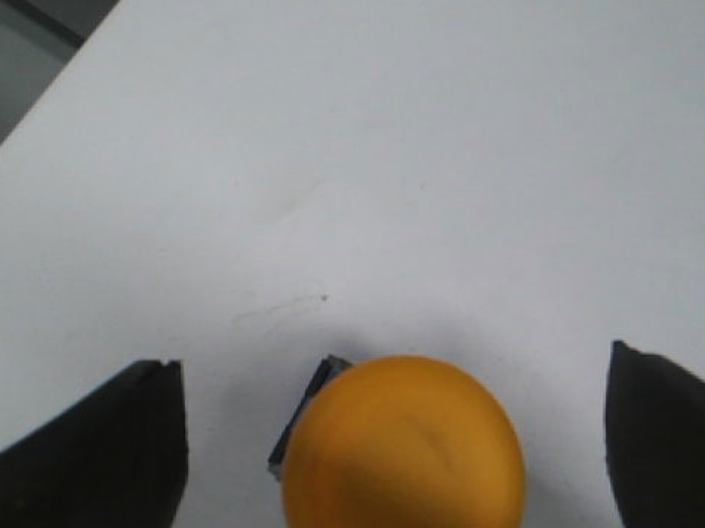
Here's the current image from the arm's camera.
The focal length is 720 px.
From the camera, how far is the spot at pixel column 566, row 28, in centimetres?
21.4 centimetres
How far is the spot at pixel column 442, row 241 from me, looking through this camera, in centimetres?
19.9 centimetres
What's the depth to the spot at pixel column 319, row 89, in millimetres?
203 millimetres
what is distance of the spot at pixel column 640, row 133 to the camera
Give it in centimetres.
21.0 centimetres
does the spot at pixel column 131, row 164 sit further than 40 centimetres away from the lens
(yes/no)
no
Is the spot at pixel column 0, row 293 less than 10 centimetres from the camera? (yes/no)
no
